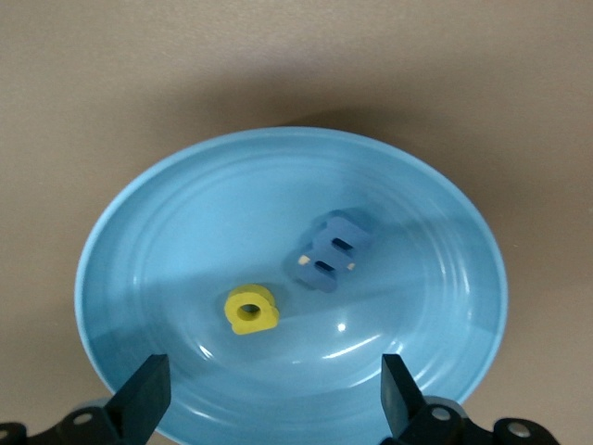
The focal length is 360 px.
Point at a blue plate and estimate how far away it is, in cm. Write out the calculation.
Location: (220, 217)
Edge pixels: (76, 286), (506, 286)
Apparent span = 506 - 76 = 430 px
True span ≈ 18.5 cm
Depth = focal length · true span / apparent span = 360 · 18.5 / 430 = 15.5 cm
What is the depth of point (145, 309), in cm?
18.0
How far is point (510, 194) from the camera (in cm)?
16.8
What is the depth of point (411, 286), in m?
0.180
